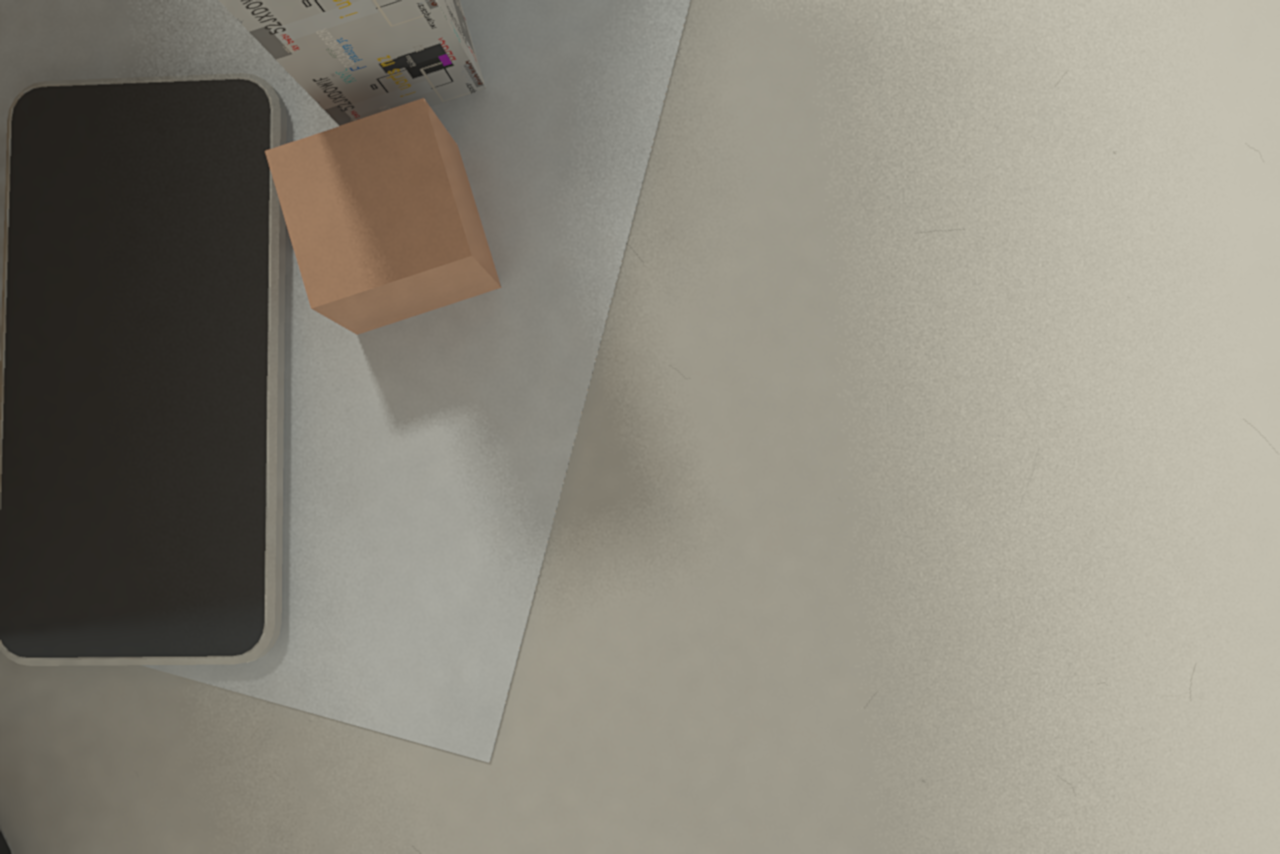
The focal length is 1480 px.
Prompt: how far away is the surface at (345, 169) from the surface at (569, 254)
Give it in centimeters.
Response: Around 6.1 cm.

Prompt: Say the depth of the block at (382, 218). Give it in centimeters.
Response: Around 33.4 cm.

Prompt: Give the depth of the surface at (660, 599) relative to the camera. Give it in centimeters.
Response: Around 36.0 cm.

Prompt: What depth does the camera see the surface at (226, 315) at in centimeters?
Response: Around 36.6 cm.

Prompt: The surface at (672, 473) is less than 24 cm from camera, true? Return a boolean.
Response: False

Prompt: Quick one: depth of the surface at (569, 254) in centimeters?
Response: Around 36.8 cm.

